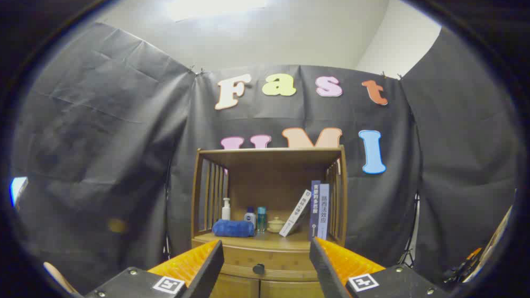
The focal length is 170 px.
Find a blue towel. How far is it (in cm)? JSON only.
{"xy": [225, 227], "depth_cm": 64.6}
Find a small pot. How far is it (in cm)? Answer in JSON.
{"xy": [275, 225], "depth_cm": 76.9}
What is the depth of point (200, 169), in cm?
64.8
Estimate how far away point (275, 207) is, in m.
0.89
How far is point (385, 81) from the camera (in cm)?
104.7
